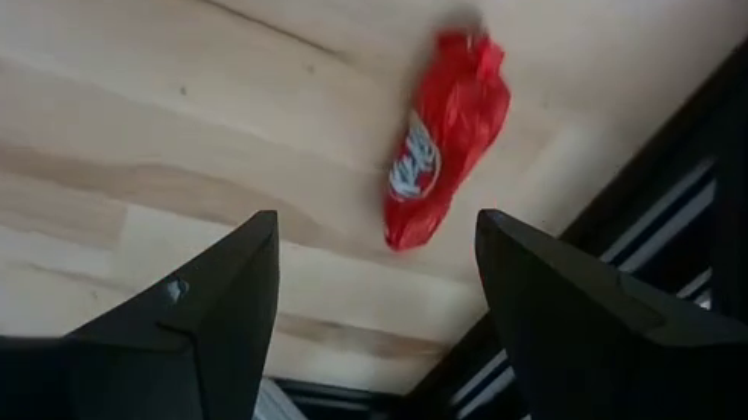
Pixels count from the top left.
Which way would a fan aimed from the black frame rail located at <713, 232> at the red candy located at <439, 163> push the air, right or left as seen by the camera?
Options: right | left

left

Suppose someone mistakenly exchanged the positions of the black frame rail located at <713, 232> and the red candy located at <439, 163>. Would the red candy located at <439, 163> end up on the left or right of the black frame rail located at <713, 232> from this camera's view?
Options: right | left

right

Suppose the picture is drawn on a screen starting at its top row. Which shows up first, the black frame rail located at <713, 232> or the red candy located at <439, 163>?
Options: the red candy | the black frame rail

the red candy

